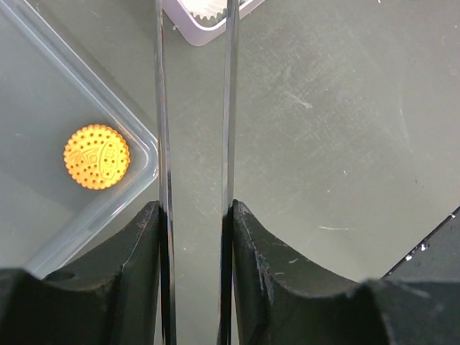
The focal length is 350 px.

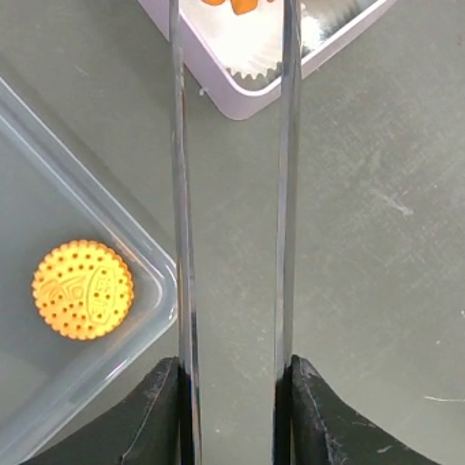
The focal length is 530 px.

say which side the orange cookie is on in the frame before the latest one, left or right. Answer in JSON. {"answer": "left"}
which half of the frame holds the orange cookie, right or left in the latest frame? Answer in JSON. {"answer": "left"}
